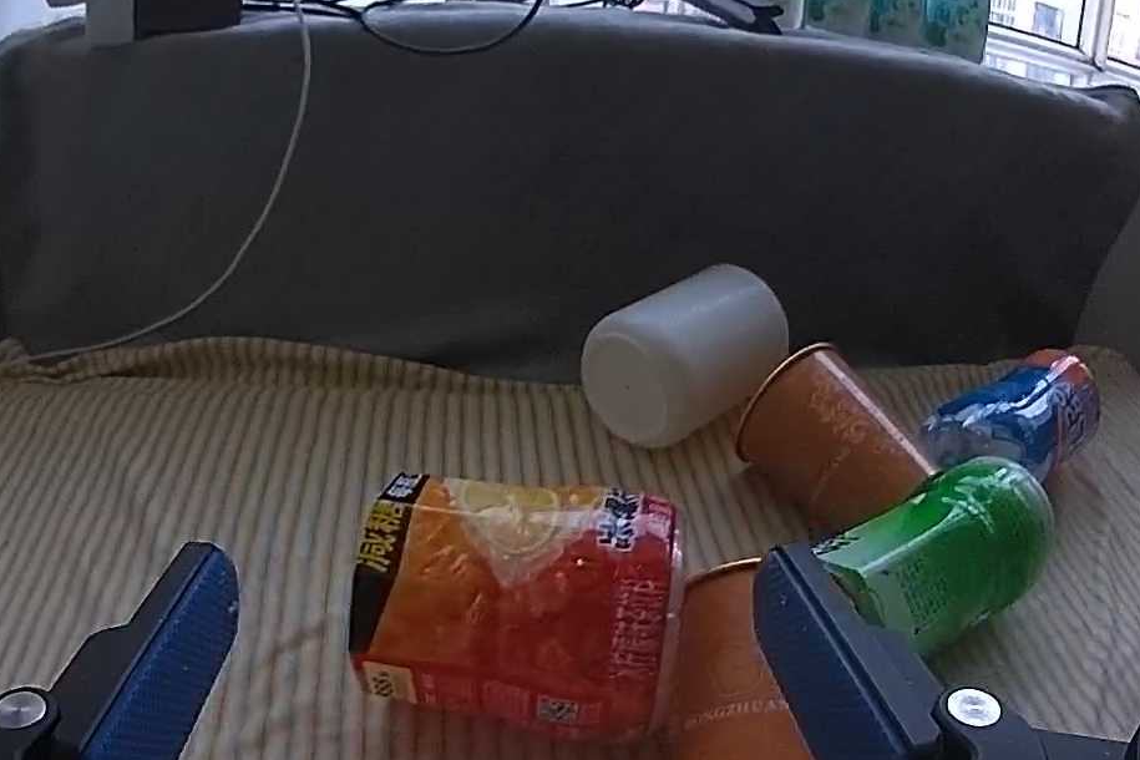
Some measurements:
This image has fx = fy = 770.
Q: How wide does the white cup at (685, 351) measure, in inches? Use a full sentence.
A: To grasp the white cup at (685, 351), the gripper must open about 2.7 in.
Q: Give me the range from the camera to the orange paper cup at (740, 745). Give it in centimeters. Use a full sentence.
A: In this image, the depth of the orange paper cup at (740, 745) is roughly 18.1 cm.
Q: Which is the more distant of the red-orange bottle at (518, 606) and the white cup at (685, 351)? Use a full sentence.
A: Seen from the camera, of the red-orange bottle at (518, 606) and the white cup at (685, 351) the further one is the white cup.
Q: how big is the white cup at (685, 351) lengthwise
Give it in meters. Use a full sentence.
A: End to end, the white cup at (685, 351) spans about 0.113 m.
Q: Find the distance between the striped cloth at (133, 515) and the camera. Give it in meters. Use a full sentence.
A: Relative to the camera, the striped cloth at (133, 515) sits at a depth of 0.325 m.
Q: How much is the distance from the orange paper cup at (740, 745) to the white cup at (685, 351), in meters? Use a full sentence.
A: The straight-line distance between the orange paper cup at (740, 745) and the white cup at (685, 351) is 0.198 m.
